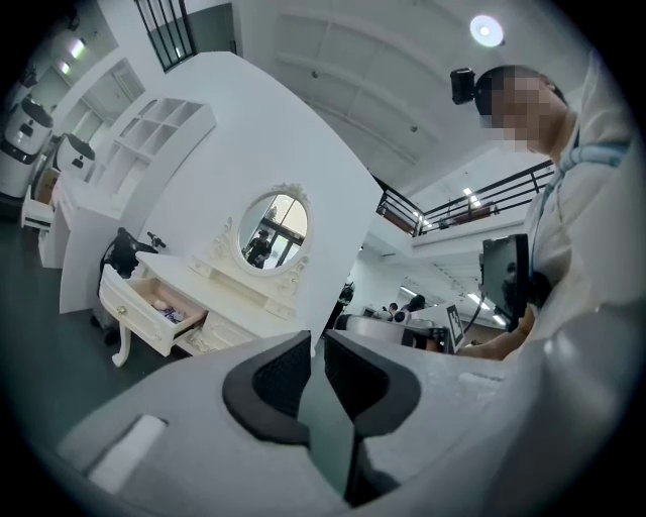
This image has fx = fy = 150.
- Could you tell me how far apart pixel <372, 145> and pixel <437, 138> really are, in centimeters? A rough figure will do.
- I get 195 centimeters.
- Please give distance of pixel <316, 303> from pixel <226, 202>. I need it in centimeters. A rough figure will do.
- Roughly 98 centimeters in a straight line.
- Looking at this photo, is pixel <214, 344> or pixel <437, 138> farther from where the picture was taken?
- The more distant is pixel <437, 138>.
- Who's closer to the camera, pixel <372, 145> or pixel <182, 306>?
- Pretty sure it's pixel <182, 306>.
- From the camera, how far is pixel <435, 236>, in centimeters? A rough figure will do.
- About 270 centimeters from the camera.
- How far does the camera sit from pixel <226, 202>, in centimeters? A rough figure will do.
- Maybe 98 centimeters.
